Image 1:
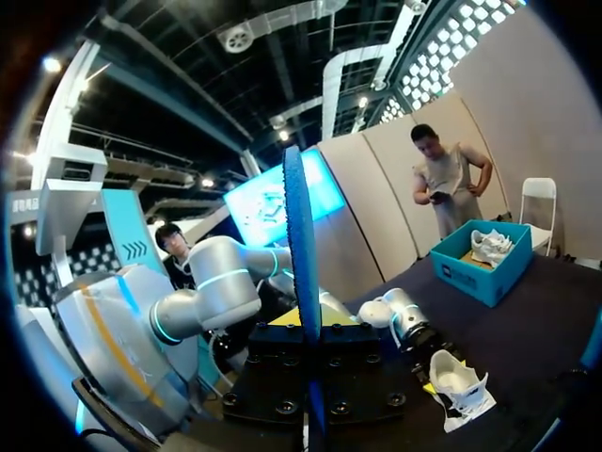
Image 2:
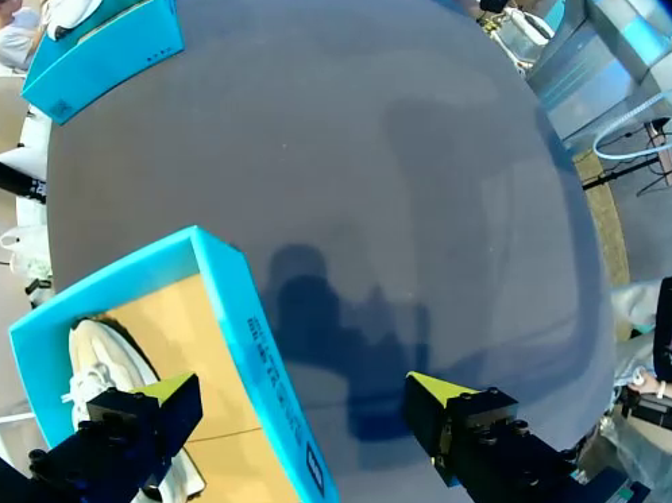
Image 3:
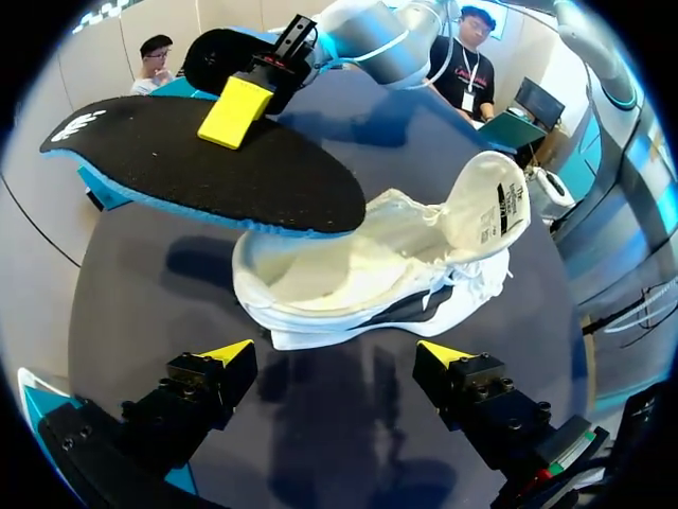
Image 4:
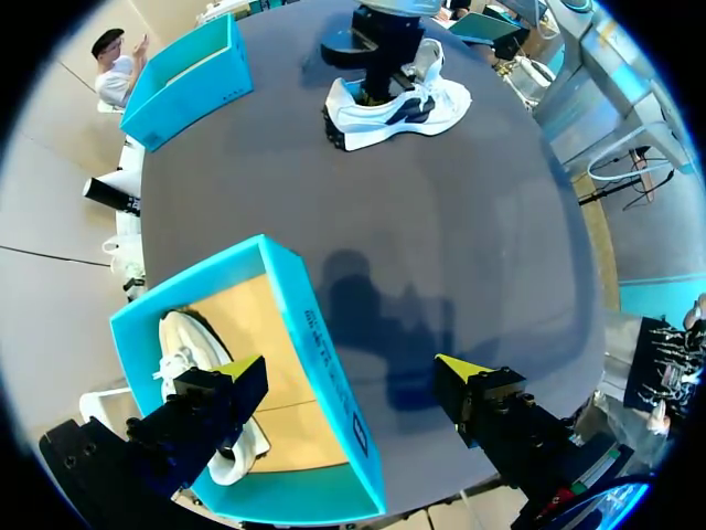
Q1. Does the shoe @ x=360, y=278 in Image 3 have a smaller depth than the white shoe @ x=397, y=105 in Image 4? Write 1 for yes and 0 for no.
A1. 1

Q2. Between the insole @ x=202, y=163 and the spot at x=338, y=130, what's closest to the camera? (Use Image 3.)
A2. insole @ x=202, y=163

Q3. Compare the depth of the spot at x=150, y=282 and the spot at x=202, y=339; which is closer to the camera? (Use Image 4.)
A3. spot at x=202, y=339

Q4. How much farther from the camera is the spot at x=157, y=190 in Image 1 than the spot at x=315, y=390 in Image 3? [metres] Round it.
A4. 3.9

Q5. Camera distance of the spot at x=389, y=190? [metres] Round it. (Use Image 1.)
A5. 2.2

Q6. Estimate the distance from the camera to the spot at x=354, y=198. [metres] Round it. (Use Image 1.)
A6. 2.0

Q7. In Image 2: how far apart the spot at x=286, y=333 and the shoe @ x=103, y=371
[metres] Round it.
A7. 0.2

